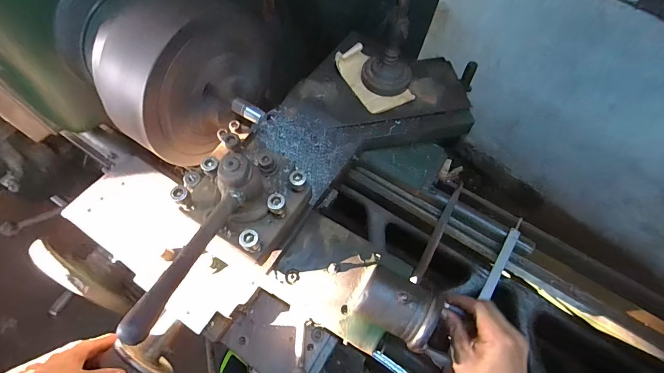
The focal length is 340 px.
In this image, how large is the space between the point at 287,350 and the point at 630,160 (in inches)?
53.81

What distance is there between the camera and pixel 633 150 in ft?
3.82

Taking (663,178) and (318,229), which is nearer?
(318,229)

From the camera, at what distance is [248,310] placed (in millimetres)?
486

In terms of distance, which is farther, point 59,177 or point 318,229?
point 59,177

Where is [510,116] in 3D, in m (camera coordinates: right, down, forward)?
(0.750, -0.294, 1.415)

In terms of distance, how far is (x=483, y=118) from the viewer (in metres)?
1.49

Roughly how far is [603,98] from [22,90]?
149.2cm

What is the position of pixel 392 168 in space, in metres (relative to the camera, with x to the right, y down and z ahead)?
(0.110, -0.032, 0.612)

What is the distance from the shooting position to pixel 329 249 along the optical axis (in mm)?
446

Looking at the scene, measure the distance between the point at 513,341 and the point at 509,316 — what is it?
287 millimetres

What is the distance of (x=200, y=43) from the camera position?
419 millimetres

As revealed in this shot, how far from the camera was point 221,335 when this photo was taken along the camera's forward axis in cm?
47.1

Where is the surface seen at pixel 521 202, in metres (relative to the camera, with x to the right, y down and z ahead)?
(0.861, 0.071, 1.527)

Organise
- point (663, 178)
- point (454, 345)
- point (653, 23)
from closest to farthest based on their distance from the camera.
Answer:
point (454, 345) → point (653, 23) → point (663, 178)

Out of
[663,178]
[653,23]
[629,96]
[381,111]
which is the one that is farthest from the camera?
[663,178]

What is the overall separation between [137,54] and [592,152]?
150.9 cm

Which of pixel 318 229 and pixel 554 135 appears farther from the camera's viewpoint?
pixel 554 135

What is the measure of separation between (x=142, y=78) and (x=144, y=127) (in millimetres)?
61

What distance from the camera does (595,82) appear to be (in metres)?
1.10

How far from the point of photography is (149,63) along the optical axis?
15.36 inches

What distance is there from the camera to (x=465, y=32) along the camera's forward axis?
1.27m

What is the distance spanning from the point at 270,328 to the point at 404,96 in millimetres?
439
